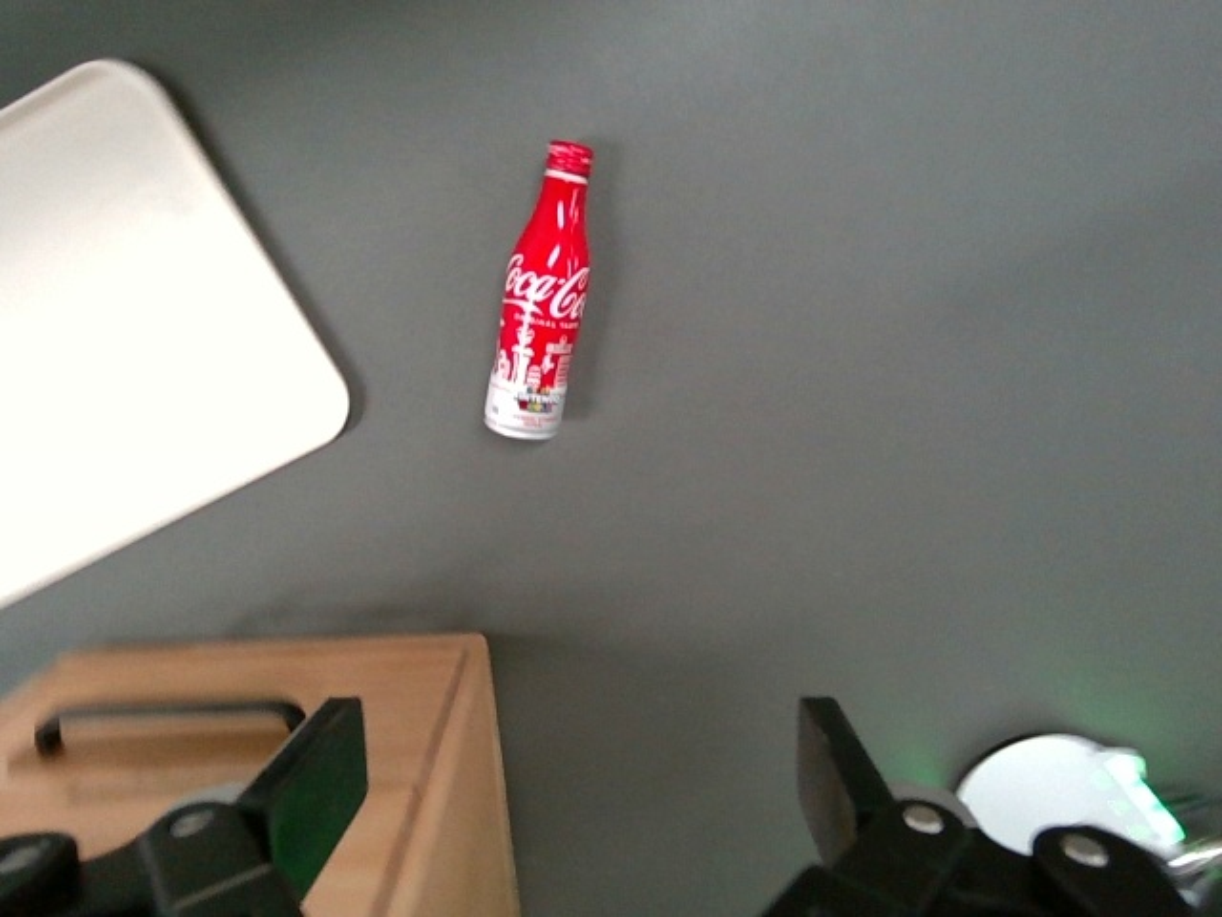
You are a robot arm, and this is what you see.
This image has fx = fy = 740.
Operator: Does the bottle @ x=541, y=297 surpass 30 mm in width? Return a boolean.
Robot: True
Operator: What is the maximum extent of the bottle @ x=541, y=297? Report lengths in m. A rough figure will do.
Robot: About 0.19 m
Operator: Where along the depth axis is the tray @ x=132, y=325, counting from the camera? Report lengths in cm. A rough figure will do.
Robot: About 49 cm
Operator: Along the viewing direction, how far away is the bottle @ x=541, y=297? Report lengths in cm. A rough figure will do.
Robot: About 45 cm
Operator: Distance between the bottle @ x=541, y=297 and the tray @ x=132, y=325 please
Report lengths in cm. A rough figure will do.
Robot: About 29 cm
